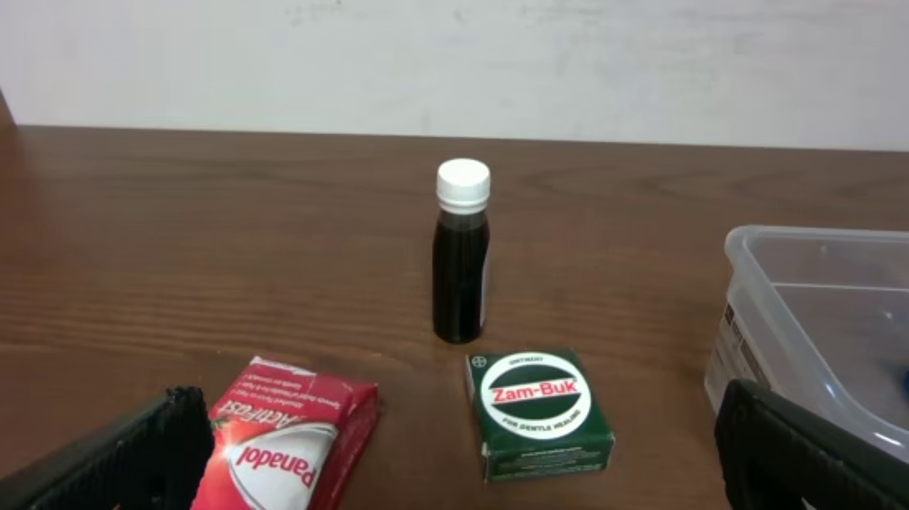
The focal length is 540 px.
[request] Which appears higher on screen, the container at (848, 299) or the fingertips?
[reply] The container at (848, 299)
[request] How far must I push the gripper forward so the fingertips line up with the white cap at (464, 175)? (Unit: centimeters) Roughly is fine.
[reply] 20 centimeters
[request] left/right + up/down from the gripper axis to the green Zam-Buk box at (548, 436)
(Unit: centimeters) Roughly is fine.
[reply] Right 5 centimeters; down 13 centimeters
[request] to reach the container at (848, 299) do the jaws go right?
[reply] Yes
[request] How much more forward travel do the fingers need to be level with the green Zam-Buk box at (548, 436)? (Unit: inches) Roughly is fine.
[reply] 5 inches
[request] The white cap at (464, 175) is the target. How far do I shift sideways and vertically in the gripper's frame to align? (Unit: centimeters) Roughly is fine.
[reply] Right 1 centimeter; down 3 centimeters
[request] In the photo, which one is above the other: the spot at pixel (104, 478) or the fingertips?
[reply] The fingertips
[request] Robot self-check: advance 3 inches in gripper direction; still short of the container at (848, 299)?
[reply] Yes
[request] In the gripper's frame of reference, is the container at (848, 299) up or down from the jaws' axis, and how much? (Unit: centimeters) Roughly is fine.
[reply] Down 9 centimeters
